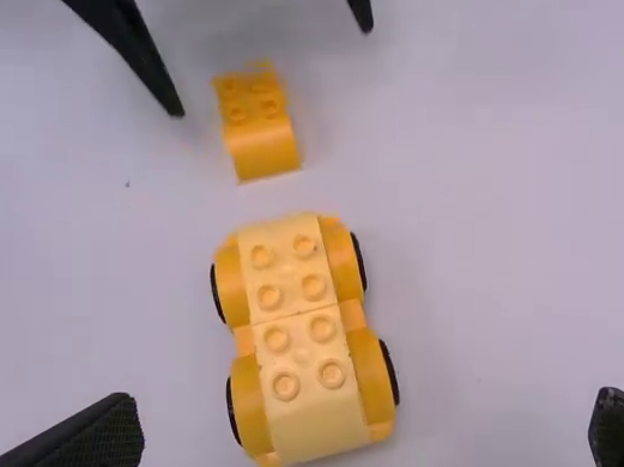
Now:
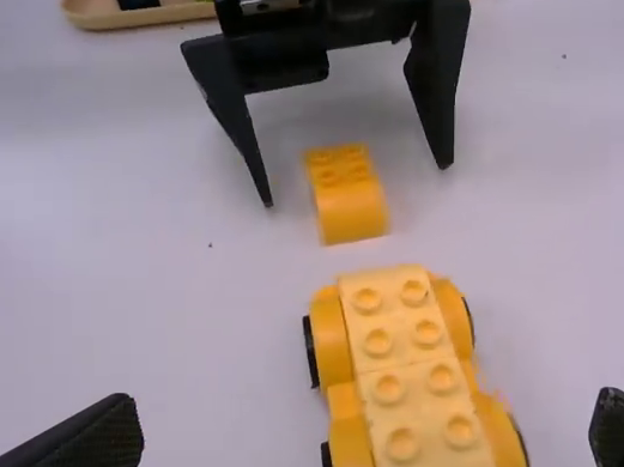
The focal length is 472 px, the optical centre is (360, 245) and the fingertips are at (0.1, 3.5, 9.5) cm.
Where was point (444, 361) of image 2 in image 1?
[325, 311]
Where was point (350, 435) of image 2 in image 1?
[247, 372]
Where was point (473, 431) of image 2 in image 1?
[343, 372]
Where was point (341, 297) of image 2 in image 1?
[239, 252]
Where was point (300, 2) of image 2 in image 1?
out of view
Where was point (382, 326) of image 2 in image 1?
[271, 282]
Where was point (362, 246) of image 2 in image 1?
[275, 182]
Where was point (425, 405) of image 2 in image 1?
[306, 351]
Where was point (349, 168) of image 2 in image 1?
[258, 103]
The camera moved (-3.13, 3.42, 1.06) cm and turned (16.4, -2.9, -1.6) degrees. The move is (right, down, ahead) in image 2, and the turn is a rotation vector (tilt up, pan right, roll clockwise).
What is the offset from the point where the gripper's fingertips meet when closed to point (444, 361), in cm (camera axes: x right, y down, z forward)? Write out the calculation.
Same point in image 1: (325, 311)
Lens distortion: small
Corrected for the turn = (325, 311) rotated by (-16.4, 2.9, 1.6) degrees = (343, 458)
Parallax in x = 343 - 444 = -101 px
Pixels from centre = 343 - 360 = -17 px
Depth = (focal length * move right - pixels from centre * move ahead) / parallax = (472 * (-3.13) - (-17) * 1.06) / (-101) = (-1477.36 - (-18.02)) / (-101) = -1459.34 / (-101) = 14.4 cm
Right of the camera = (x - centre x) * depth / focal length = (444 - 360) * 14.4 / 472 = 2.6 cm
Down from the camera = (y - centre y) * depth / focal length = (361 - 245) * 14.4 / 472 = 3.5 cm
From the fingertips = (right, down, depth) - fingertips = (2.6, 3.5, 14.4) - (0.1, 3.5, 9.5) = (2.5, 0.0, 4.9) cm
If I closed now, would that point be between the fingertips? no
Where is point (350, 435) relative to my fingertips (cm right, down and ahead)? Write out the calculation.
Same point in image 1: (247, 372)
Lens distortion: small
Corrected for the turn = (247, 372) rotated by (-16.4, 2.9, 1.6) degrees = (253, 528)
Parallax in x = 253 - 350 = -97 px
Pixels from centre = 253 - 360 = -107 px
Depth = (focal length * move right - pixels from centre * move ahead) / parallax = (472 * (-3.13) - (-107) * 1.06) / (-97) = (-1477.36 - (-113.42)) / (-97) = -1363.94 / (-97) = 14.1 cm
Right of the camera = (x - centre x) * depth / focal length = (350 - 360) * 14.1 / 472 = -0.3 cm
Down from the camera = (y - centre y) * depth / focal length = (435 - 245) * 14.1 / 472 = 5.7 cm
From the fingertips = (right, down, depth) - fingertips = (-0.3, 5.7, 14.1) - (0.1, 3.5, 9.5) = (-0.4, 2.2, 4.6) cm
If I closed now, would that point be between the fingertips? no
